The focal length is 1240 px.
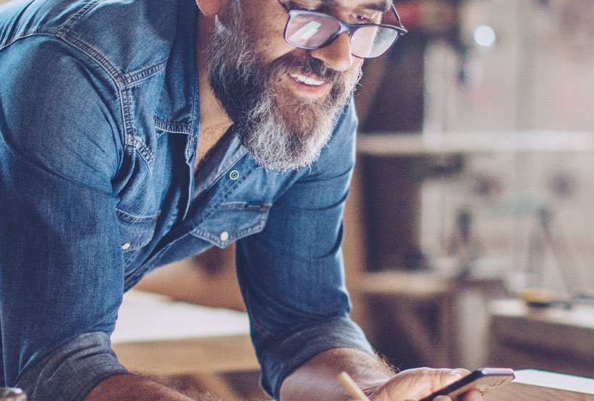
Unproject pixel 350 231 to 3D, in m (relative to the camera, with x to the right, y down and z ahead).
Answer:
(0.26, 0.15, 6.11)

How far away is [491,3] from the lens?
6733 mm

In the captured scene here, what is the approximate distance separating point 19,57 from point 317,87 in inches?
15.0

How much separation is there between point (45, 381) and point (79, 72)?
0.35 meters

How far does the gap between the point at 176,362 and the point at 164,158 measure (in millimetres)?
653

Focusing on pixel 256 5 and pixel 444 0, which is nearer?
pixel 256 5

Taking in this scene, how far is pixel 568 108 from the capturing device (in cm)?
726

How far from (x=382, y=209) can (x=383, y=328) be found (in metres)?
0.59

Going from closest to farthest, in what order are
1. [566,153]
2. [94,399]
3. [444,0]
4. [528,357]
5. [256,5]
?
1. [94,399]
2. [256,5]
3. [528,357]
4. [444,0]
5. [566,153]

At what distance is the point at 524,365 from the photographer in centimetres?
308

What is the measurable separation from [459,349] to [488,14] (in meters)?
1.94

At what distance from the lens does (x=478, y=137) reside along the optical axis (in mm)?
6666

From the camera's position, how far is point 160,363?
2139 millimetres

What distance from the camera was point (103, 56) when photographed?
1.44 metres

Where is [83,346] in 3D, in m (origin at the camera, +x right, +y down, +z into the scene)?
(-0.23, 0.16, 1.33)

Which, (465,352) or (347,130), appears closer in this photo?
(347,130)

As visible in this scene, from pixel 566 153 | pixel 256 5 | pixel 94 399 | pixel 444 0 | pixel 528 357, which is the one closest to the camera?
pixel 94 399

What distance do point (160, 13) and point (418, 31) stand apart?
4.28m

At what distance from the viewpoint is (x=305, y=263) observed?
1.78 metres

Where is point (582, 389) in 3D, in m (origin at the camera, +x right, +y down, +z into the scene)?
(0.36, 0.24, 1.56)

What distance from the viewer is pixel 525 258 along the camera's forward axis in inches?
287

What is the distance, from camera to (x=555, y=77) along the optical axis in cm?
717

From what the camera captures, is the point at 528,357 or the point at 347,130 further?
the point at 528,357
